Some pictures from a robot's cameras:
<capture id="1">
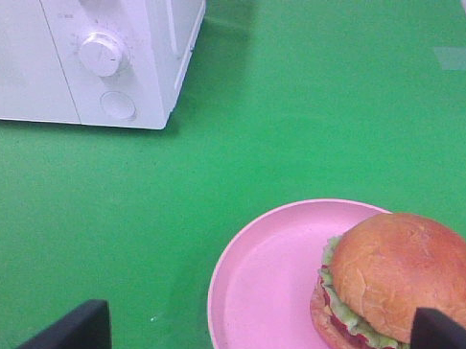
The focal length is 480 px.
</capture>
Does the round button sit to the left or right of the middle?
Left
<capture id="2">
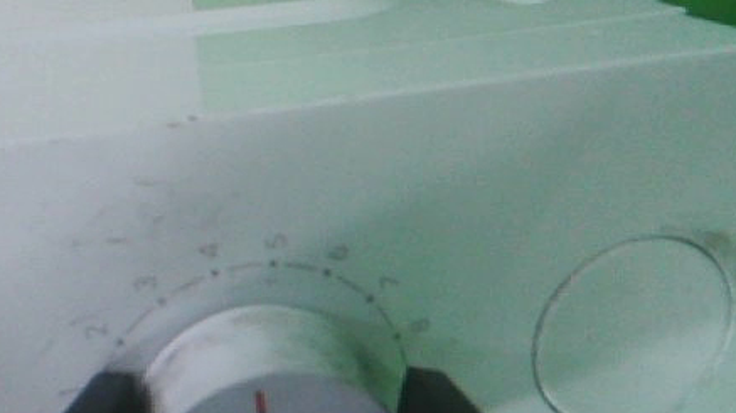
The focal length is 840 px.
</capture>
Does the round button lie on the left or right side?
Right
